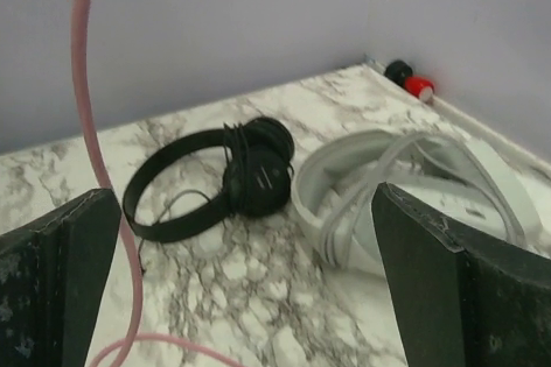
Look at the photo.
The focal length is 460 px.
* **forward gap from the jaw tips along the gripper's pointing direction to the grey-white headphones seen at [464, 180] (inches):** 5.2
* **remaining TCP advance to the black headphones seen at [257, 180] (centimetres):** 17.4
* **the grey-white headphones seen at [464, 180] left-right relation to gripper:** right
